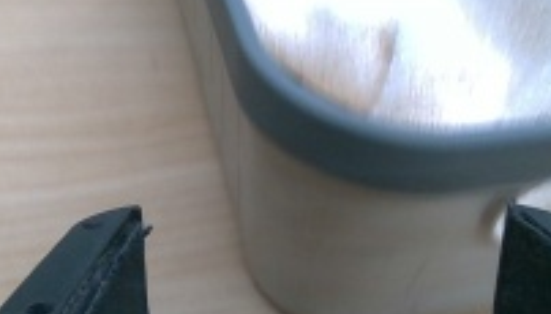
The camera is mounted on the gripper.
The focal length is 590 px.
Operator: How far away does the basket @ (339,255) sit from the point where this was shot? A rough figure will do. Use a full sentence.
Robot: The basket @ (339,255) lies at roughly 6 inches from the camera.
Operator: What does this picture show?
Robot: It shows a close, blurry view of a container with a dark grey rim on a light wooden surface, with dark gripper fingers at the lower edges.
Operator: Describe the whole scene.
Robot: A container with rounded corners and a thick dark grey rim stands on a pale wood-grain surface. Its inside looks bright and shiny, with a brownish streak. Dark gripper fingers show at the lower left and lower right edges, and the picture is rather blurry.
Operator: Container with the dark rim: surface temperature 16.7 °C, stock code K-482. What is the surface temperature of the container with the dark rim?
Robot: Its surface temperature is 16.7 °C.
Operator: Where along the depth axis is the point at (481,244), counting from the camera? A rough figure will do. Use a full sentence.
Robot: From the lens, the point at (481,244) is about 6 inches away.
Operator: Compute the depth of the point at (85,277) in camera coordinates. A rough figure will do. Use a full sentence.
Robot: Along the camera's viewing axis, the point at (85,277) is 3 inches out.
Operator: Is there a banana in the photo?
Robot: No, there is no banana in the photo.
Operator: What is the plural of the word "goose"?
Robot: The plural of "goose" is "geese".
